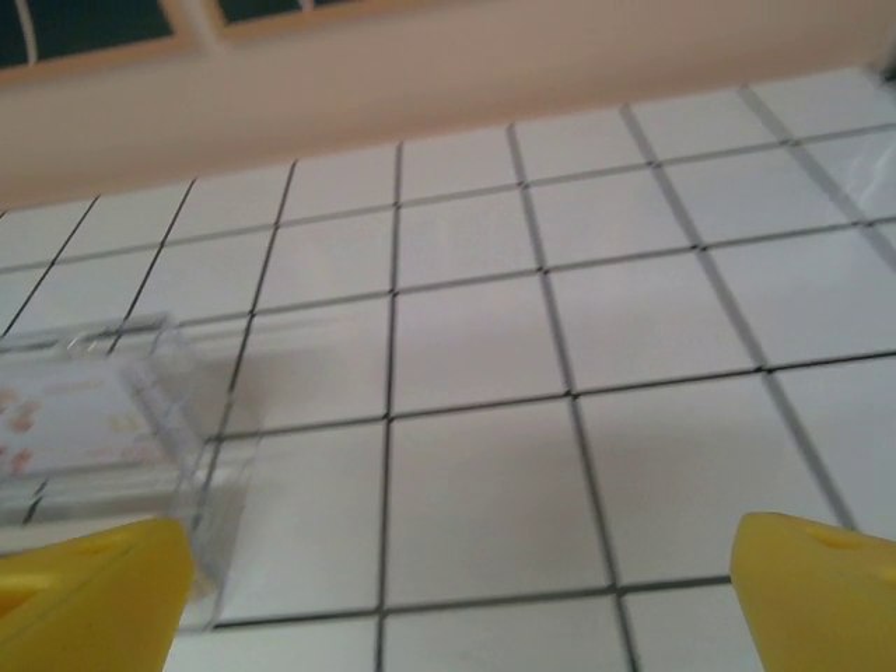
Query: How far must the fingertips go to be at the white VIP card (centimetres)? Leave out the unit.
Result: 21.4
